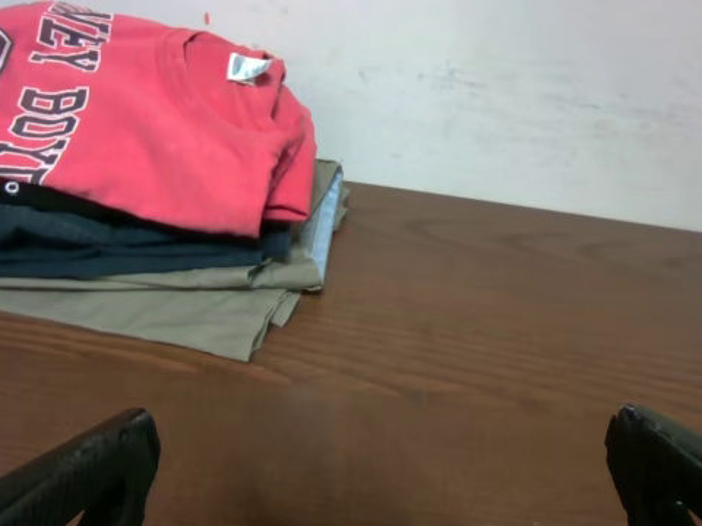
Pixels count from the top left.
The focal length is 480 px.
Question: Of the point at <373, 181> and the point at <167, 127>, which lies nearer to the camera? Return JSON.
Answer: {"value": "point at <167, 127>"}

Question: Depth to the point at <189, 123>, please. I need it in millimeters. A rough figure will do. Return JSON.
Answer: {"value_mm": 350}

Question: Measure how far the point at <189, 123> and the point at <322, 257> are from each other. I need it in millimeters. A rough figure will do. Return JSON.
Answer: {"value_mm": 151}

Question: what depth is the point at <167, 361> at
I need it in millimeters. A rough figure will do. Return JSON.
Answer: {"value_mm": 324}

